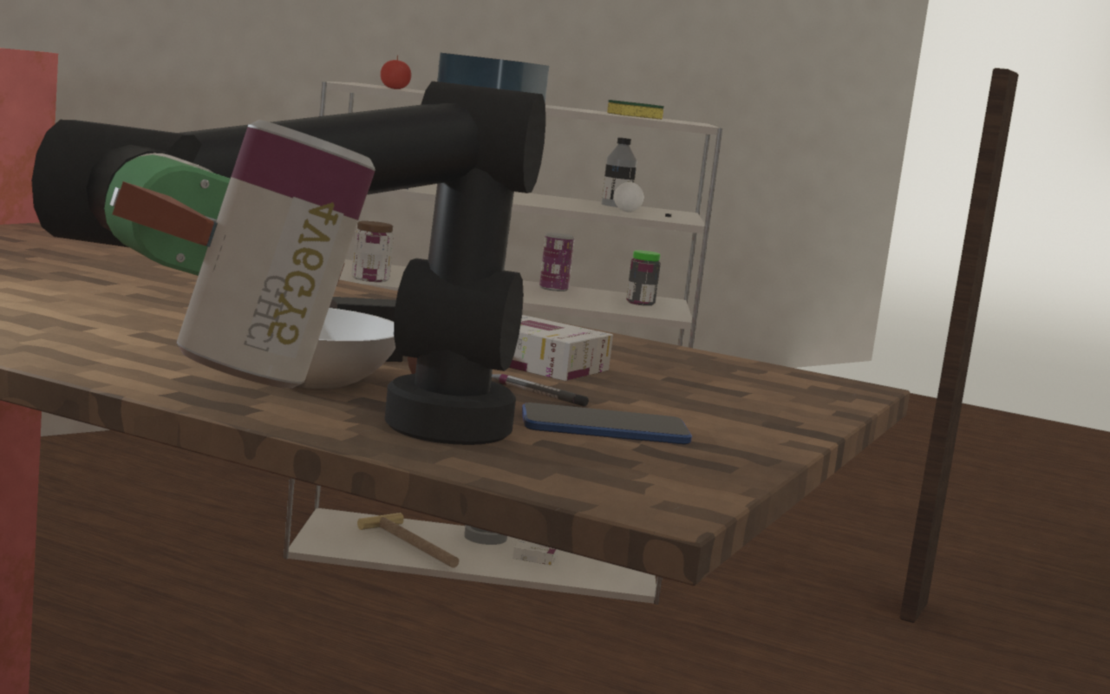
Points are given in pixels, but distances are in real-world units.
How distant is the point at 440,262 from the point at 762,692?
1.724 m

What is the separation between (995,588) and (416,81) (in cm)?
221.4

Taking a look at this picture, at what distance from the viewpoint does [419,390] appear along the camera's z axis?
111.1 cm

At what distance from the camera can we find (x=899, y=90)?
596.2cm

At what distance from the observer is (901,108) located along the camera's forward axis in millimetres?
5998

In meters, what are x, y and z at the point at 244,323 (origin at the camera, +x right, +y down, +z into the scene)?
(-0.149, -0.011, 0.673)

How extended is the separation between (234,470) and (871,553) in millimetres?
1626

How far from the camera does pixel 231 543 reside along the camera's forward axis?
3050 millimetres

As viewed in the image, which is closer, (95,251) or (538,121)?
(538,121)

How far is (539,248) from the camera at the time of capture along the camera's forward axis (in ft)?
15.552

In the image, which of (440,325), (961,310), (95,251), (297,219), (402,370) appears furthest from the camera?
(961,310)

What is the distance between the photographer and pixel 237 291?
2.207ft

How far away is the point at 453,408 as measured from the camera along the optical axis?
108.8 centimetres

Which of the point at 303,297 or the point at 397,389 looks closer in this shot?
the point at 303,297

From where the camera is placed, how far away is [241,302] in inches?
26.48

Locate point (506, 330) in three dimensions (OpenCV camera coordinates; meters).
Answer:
(-0.039, -0.013, 1.101)

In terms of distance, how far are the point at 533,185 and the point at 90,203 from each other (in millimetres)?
366
